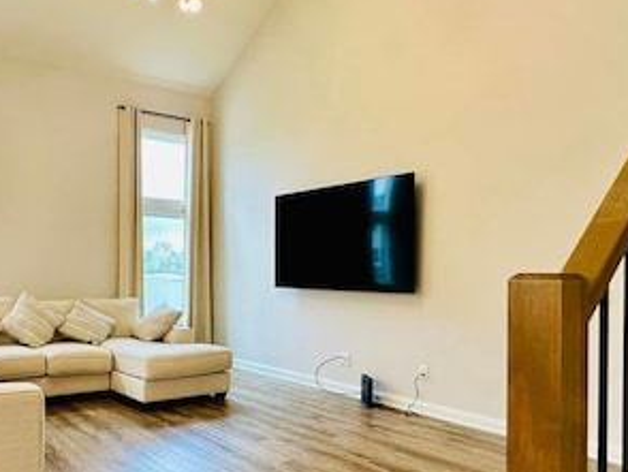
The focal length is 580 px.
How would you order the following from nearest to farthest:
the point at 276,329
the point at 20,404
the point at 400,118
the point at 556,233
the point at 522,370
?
the point at 522,370 → the point at 20,404 → the point at 556,233 → the point at 400,118 → the point at 276,329

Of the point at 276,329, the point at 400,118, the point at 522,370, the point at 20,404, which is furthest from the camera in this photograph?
the point at 276,329

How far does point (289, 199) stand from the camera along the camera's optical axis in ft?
20.5

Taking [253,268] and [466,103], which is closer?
[466,103]

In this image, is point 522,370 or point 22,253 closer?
point 522,370

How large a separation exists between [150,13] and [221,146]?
1858 millimetres

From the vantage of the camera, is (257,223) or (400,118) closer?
(400,118)

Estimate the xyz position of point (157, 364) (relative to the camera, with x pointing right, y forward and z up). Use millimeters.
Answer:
(-1346, 4709, -1096)

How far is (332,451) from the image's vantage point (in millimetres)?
3871

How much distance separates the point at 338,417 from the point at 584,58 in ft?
10.0

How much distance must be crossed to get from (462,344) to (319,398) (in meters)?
1.40

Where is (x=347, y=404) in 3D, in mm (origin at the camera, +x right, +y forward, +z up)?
(251, 5247, -1517)

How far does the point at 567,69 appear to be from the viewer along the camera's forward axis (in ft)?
14.7

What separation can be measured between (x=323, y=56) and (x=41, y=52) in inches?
121

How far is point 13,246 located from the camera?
5.86m

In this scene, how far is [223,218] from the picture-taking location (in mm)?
7342

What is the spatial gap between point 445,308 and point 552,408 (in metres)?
4.07

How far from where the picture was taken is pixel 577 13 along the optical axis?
444 cm

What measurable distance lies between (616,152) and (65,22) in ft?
16.8

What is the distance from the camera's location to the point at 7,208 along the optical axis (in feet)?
19.2

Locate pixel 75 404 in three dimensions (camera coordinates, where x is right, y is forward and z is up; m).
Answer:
(-2.14, 4.80, -1.52)

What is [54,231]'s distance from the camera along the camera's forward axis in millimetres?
6185

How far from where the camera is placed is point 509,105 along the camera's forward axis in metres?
4.74
